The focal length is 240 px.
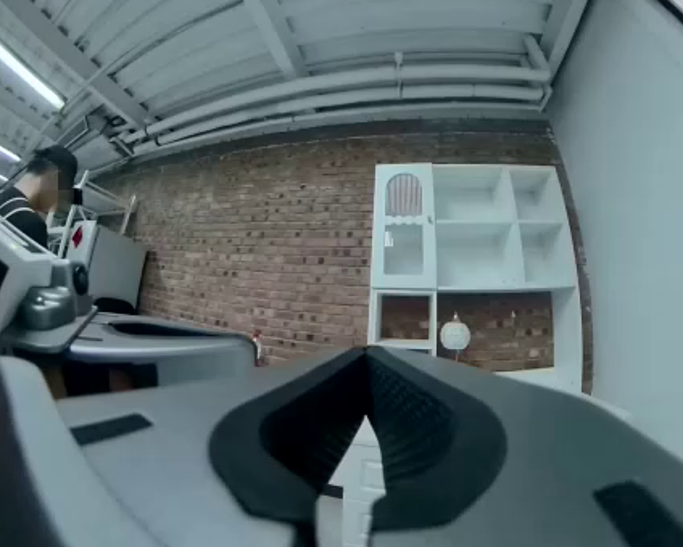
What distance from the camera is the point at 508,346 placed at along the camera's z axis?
1.177m

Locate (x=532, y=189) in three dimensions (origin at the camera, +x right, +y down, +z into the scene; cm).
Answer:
(112.2, -46.5, 111.3)

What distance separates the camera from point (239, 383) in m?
0.074

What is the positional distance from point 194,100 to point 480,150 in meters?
2.688

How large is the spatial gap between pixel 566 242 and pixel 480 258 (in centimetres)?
46.0

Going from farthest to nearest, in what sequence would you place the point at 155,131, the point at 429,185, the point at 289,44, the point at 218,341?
the point at 155,131
the point at 289,44
the point at 429,185
the point at 218,341

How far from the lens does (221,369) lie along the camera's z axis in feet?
0.441

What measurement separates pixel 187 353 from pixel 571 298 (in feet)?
4.642

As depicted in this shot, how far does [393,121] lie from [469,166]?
0.837 metres

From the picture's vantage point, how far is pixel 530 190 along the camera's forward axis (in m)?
1.136

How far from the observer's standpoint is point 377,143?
62.19 inches

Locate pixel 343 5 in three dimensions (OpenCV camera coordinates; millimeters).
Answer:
(-40, -1655, 971)

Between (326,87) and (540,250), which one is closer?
(540,250)

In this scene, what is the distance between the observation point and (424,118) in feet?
4.959

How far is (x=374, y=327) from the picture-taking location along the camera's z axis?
1.102m

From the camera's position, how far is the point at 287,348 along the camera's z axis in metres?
1.536

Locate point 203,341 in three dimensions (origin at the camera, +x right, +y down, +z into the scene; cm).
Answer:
(-7.7, 4.0, 13.0)

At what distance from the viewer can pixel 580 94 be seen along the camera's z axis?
792 millimetres

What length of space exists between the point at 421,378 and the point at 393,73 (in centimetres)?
164.4

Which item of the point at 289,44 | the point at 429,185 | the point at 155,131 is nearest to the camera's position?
the point at 429,185

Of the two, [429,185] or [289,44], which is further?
[289,44]

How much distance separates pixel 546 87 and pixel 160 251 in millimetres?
3332

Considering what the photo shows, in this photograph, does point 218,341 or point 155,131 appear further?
point 155,131
